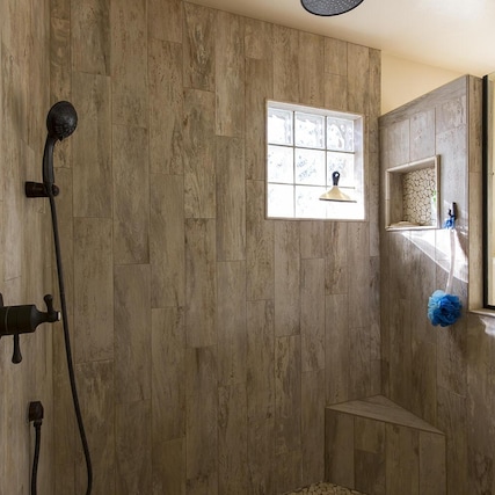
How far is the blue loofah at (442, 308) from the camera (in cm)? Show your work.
Edges: (442, 290), (442, 327)
Real size ≈ 20.9 cm
Apparent size = 327 − 290 = 37 px
Focal length ≈ 340 px
Depth = focal length × real size ÷ apparent size = 340 × 20.9 ÷ 37 = 192.1 cm
